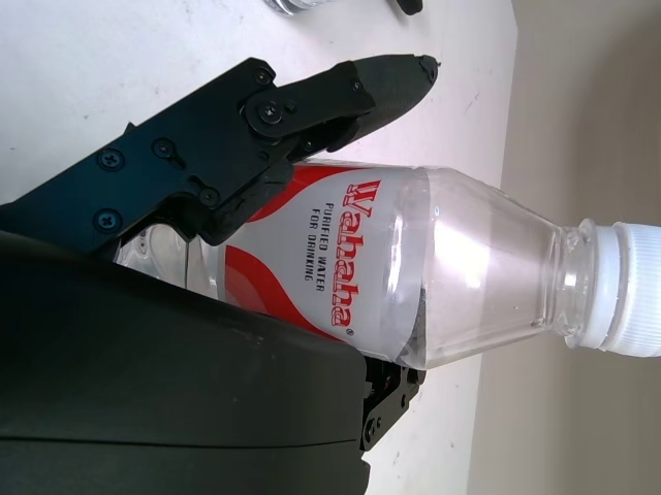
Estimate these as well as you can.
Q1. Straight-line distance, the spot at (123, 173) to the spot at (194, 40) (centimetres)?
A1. about 15.0 centimetres

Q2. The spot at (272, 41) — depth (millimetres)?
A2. about 228 millimetres

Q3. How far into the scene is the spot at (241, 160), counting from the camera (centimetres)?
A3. about 7.6 centimetres

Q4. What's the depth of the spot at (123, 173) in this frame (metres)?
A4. about 0.066 metres

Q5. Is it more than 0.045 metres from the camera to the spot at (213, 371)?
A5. yes

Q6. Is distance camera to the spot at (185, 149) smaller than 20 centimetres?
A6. yes

